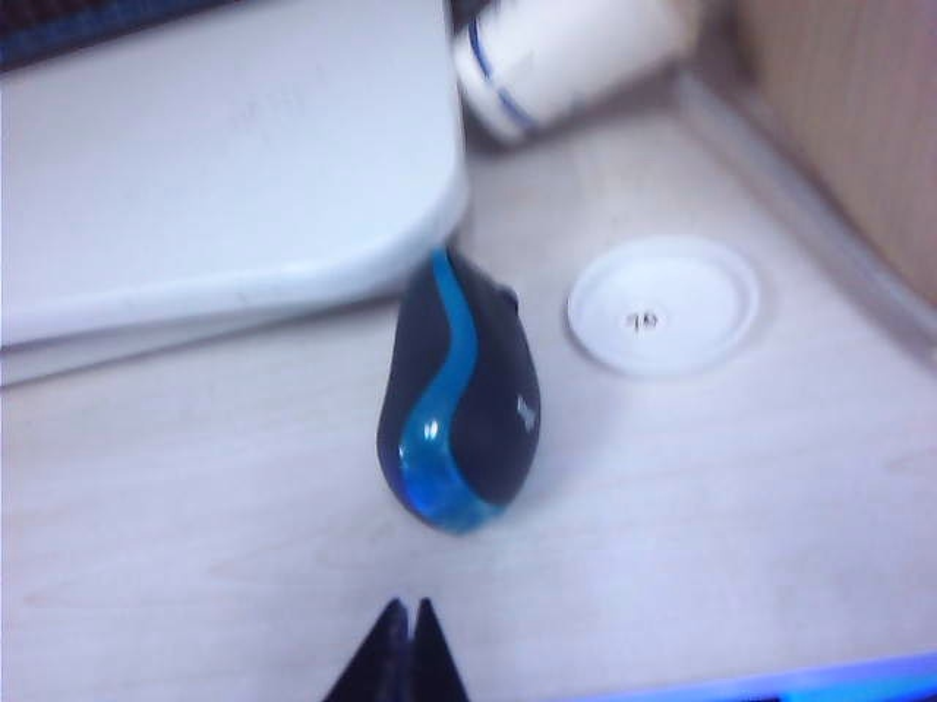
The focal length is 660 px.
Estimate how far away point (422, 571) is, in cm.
20.7
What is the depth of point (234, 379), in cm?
28.5
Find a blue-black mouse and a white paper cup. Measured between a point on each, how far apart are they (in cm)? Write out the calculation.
Blue-black mouse: pixel (457, 394), depth ≈ 18.3 cm
White paper cup: pixel (571, 53), depth ≈ 29.0 cm
Offset in the image plane ≈ 14.8 cm
Depth offset = 29.0 - 18.3 = 10.7 cm
Straight-line distance = sqrt(offset in the image plane^2 + depth offset^2) = sqrt(14.8^2 + 10.7^2) = 18.3 cm
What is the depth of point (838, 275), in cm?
23.7
